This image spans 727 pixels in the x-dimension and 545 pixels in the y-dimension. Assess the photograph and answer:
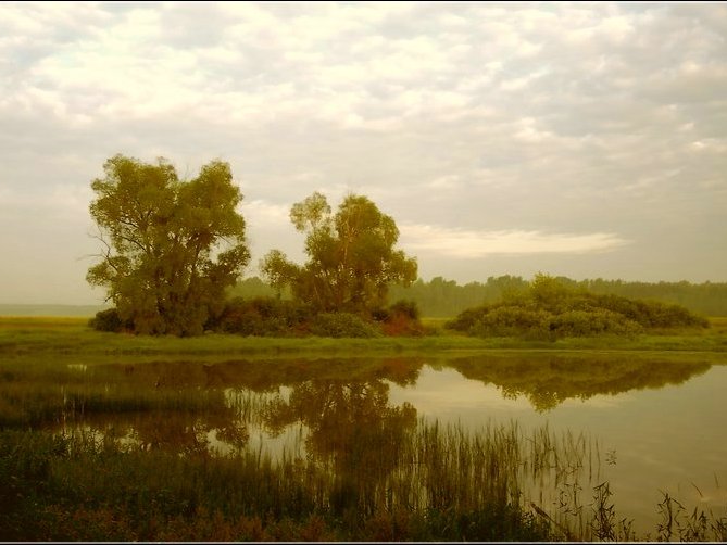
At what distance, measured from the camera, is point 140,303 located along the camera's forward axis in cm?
3786

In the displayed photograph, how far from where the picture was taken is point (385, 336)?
4643cm

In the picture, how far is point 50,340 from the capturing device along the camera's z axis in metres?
32.9

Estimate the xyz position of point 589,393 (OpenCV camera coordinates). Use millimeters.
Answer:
(8794, 4721, 22827)

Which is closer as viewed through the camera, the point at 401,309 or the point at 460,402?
the point at 460,402

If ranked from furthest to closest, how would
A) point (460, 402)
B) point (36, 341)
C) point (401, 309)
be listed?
point (401, 309) → point (36, 341) → point (460, 402)

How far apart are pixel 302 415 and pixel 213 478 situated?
765 centimetres

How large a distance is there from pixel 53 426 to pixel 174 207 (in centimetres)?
2848

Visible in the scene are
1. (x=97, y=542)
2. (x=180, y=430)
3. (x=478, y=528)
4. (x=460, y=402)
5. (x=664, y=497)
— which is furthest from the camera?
(x=460, y=402)

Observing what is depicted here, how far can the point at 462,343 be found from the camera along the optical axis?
44.3 metres

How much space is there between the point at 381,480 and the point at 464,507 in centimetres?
164

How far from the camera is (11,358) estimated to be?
919 inches

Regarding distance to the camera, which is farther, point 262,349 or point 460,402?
point 262,349

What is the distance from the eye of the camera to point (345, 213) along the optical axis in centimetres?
5252

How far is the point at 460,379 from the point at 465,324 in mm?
26421

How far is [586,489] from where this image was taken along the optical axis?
35.4ft

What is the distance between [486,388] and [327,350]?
17306 mm

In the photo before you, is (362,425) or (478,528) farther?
(362,425)

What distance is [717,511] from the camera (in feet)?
32.0

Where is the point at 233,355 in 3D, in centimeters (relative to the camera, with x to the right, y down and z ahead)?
(-787, 502, 3512)

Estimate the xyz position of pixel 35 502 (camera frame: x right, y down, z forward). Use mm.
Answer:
(-4740, 3321, 8372)

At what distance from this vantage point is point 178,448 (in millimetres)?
13129

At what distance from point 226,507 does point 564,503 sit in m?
5.66
